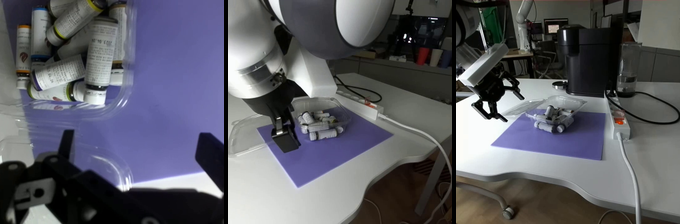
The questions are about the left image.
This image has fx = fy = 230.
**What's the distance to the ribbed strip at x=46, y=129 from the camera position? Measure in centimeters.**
28.3 cm

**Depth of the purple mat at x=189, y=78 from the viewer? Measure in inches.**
8.5 in

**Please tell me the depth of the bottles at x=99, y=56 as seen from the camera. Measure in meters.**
0.204 m

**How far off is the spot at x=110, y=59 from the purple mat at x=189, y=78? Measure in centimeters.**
7.5 cm

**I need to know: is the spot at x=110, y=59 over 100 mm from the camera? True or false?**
true

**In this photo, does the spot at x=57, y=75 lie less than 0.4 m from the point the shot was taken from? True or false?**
true

